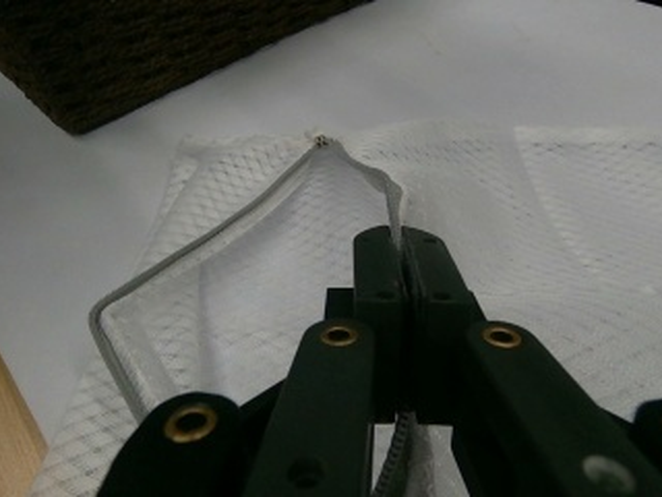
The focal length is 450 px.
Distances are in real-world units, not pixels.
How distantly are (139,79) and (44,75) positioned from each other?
0.053 meters

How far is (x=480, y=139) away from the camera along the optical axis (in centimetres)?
25.3

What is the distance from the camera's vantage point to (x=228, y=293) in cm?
19.6

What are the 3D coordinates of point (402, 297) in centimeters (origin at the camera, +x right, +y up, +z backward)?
(1.3, -0.9, -8.4)

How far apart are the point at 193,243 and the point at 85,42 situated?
13.9 centimetres

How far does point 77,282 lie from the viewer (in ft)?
0.687

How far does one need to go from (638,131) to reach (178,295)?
263mm

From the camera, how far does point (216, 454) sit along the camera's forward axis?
53 millimetres

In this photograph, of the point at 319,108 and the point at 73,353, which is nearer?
the point at 73,353

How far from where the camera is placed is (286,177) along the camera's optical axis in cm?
23.8

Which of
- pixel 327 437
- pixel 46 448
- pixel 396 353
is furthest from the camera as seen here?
pixel 46 448

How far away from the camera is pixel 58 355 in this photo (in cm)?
18.6

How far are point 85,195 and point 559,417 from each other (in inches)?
10.07

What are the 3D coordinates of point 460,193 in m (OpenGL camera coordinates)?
(0.066, 0.028, -0.226)

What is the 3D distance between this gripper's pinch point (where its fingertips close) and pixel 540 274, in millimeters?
110

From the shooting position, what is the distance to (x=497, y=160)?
0.240m

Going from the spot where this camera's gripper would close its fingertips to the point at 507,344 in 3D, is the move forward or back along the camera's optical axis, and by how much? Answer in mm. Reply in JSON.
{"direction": "back", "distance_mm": 43}

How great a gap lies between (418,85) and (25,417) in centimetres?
27.3

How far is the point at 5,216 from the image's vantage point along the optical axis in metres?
0.241

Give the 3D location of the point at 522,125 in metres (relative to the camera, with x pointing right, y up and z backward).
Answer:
(0.114, 0.073, -0.262)

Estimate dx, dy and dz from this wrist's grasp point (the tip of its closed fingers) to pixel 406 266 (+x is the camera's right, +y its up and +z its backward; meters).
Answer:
(0.002, 0.003, 0.014)

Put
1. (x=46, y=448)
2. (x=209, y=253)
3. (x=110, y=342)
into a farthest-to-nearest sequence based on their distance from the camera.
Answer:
(x=209, y=253)
(x=110, y=342)
(x=46, y=448)

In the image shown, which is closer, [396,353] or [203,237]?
[396,353]

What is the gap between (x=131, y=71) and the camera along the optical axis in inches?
11.12

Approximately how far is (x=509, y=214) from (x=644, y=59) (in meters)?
0.198

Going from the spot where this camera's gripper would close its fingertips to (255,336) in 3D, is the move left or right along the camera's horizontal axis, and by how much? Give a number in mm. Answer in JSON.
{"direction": "left", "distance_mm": 44}

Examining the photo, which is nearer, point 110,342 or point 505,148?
point 110,342
